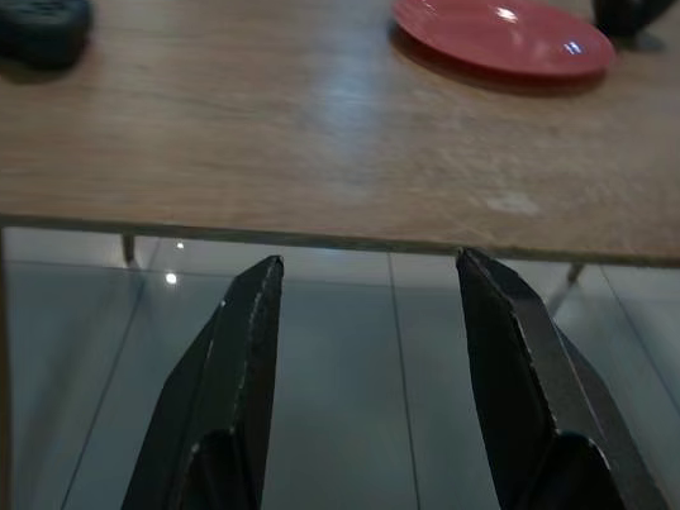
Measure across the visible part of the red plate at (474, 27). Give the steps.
Actual span: about 20.6 cm
Endpoints: (395, 15), (613, 50)
Span in pixels = sqrt((613 - 395)^2 + (50 - 15)^2) = 221 px
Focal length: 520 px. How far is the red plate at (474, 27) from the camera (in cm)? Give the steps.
Depth = focal length * actual span / span in pixels = 520 * 20.6 / 221 = 48.5 cm
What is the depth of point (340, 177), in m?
0.305
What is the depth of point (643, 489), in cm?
6.2
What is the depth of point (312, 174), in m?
0.305
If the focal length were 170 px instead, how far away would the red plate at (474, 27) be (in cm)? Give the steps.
Depth = focal length * actual span / span in pixels = 170 * 20.6 / 221 = 15.8 cm
